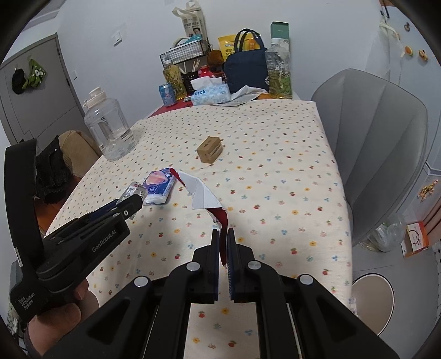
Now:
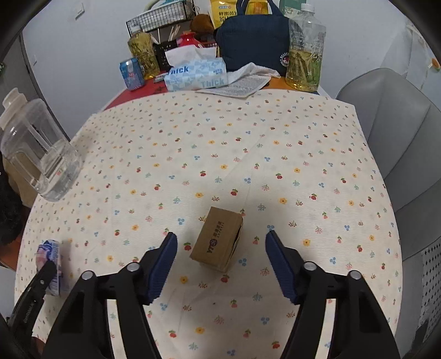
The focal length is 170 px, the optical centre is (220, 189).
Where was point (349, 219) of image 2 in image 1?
[283, 147]
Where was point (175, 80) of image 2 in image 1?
[197, 98]
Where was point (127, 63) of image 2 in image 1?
[164, 87]
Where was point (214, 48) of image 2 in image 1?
[220, 78]
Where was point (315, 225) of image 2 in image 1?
[260, 148]
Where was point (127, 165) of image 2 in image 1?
[170, 138]
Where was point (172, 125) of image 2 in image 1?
[195, 121]
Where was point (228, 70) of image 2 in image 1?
[231, 92]
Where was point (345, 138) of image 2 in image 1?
[296, 118]
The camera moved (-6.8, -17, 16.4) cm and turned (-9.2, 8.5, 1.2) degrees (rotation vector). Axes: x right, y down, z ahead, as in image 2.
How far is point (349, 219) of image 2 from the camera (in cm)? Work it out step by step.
Match in image 1: (283, 147)
Lens distortion: too large to triangulate
Estimated depth ≈ 14.7 cm
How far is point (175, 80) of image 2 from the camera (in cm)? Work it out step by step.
Match in image 1: (197, 98)
Lens distortion: too large to triangulate
Estimated depth ≈ 30.7 cm
